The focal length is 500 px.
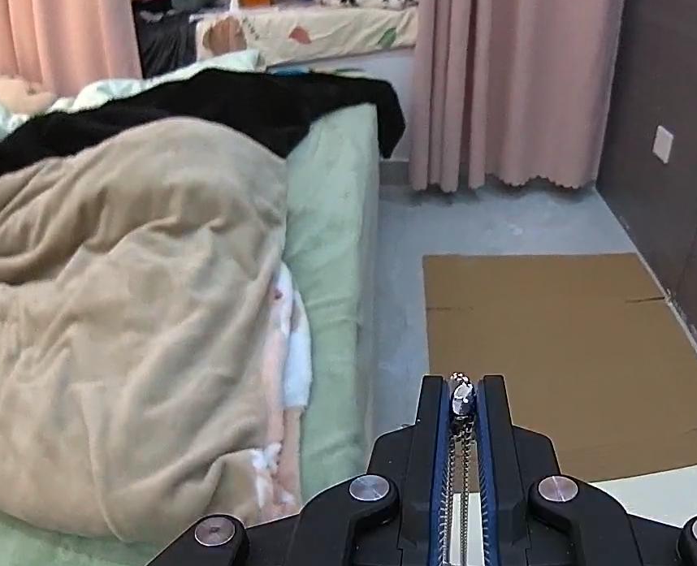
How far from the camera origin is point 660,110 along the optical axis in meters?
1.193

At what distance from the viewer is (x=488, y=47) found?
1.399 m

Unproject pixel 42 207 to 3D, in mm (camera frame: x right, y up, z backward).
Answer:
(-435, 96, -600)

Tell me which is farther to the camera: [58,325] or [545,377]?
[545,377]

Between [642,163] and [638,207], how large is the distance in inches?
5.70

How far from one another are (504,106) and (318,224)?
3.441 ft

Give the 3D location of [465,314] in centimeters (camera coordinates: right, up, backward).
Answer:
(29.6, -8.2, -125.4)

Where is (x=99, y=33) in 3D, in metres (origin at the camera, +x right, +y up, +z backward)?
(-0.953, 0.858, -1.493)

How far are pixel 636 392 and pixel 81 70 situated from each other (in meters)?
2.060

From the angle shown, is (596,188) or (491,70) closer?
(491,70)

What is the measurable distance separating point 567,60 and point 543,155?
0.365 meters

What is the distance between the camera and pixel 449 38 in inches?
54.25

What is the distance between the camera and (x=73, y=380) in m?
0.446

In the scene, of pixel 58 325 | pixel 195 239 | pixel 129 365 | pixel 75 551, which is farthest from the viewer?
pixel 195 239

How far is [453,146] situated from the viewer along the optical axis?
1.589 meters

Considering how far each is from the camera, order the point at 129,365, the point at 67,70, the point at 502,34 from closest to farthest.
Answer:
the point at 129,365
the point at 502,34
the point at 67,70

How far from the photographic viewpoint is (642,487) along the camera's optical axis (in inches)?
14.55

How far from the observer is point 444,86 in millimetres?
1472

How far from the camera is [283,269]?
65.9 cm

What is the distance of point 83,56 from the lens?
154.4cm

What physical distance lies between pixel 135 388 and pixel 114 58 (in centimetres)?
155.3

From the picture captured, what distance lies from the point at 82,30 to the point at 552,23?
1.654 metres

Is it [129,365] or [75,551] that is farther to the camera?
[129,365]
